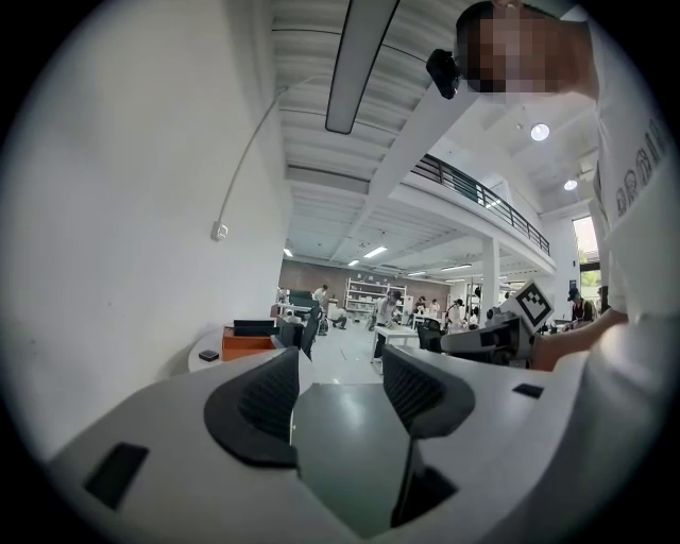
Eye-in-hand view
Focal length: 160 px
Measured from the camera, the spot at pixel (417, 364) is 6.3 centimeters away.
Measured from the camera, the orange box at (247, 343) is 69.3 centimeters away.
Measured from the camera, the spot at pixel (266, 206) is 142.6 centimeters away.
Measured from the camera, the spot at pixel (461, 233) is 265.7 centimeters away.
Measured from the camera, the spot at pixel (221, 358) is 54.7 centimeters away.
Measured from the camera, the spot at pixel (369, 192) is 193.9 centimeters away.
